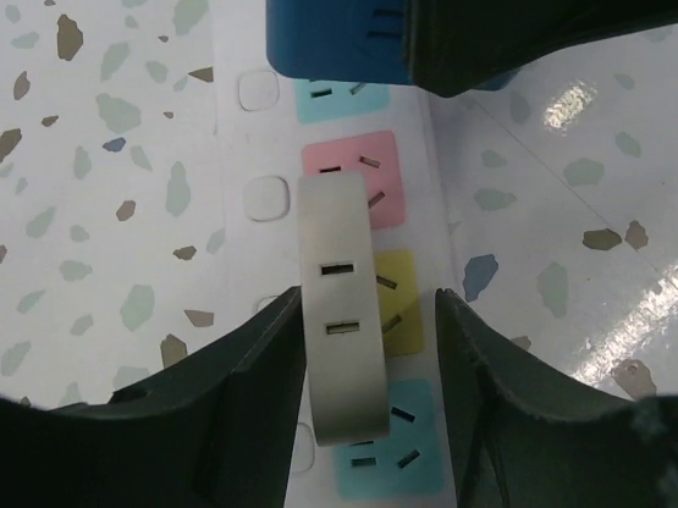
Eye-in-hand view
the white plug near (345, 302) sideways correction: Left by 4 mm.
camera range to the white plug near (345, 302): 109 mm.
